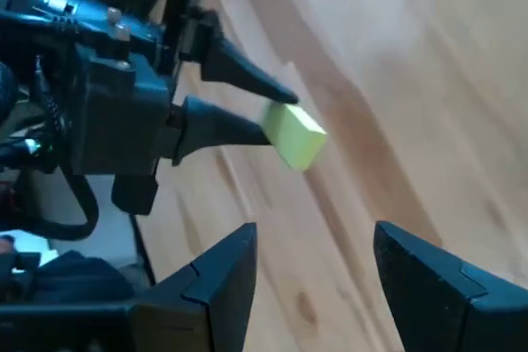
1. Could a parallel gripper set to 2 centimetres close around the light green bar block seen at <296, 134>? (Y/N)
N.
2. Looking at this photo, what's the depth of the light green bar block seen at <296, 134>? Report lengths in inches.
8.5 inches.
